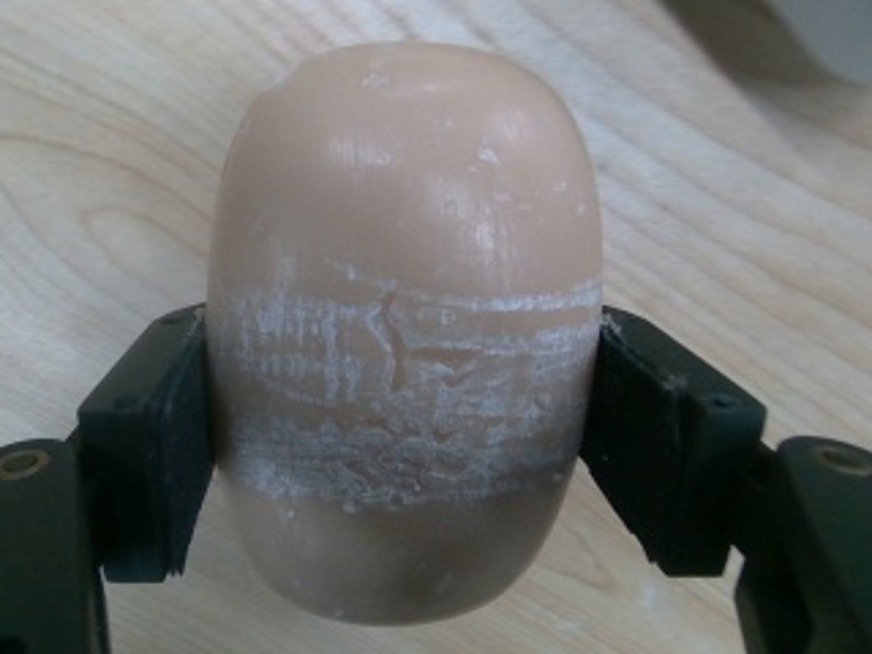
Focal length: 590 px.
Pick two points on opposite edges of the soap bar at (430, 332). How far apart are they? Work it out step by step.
Actual size ≈ 5.4 cm
Opposite edges: (208, 332), (598, 332)
Apparent size = 598 - 208 = 390 px
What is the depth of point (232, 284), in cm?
7.8
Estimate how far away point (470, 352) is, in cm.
7.4
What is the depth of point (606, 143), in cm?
12.1
